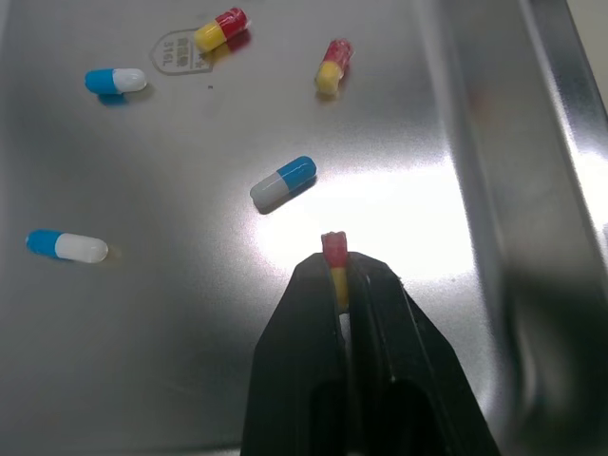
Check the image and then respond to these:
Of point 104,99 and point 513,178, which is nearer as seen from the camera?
point 513,178

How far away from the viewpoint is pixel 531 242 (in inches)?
3.62

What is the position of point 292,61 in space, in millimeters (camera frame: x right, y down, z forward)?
(-5, -56, 126)

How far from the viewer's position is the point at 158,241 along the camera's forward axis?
11.0cm

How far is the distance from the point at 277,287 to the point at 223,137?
5.1 centimetres

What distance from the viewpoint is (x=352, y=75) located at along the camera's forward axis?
0.401 ft

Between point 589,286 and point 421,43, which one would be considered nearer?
point 589,286

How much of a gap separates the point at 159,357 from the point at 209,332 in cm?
1.5

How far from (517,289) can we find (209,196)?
8.8 centimetres

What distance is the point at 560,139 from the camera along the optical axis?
89mm

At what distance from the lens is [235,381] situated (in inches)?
3.84

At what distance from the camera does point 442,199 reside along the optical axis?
108 millimetres

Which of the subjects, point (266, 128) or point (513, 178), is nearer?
point (513, 178)

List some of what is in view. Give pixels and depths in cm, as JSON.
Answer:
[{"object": "blue-white capsule", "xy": [282, 182], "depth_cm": 10.9}, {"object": "red-yellow capsule", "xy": [334, 252], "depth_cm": 10.1}]

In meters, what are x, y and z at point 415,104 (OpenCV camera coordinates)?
(0.035, -0.039, 0.117)

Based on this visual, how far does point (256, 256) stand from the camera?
0.107 metres

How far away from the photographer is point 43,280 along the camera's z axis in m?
0.110

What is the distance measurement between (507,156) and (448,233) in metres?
0.025
